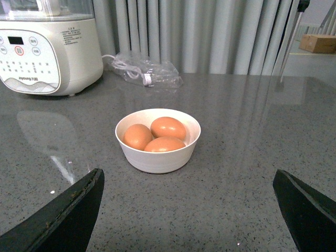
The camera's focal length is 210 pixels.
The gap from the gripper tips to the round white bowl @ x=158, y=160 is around 6.2 inches.
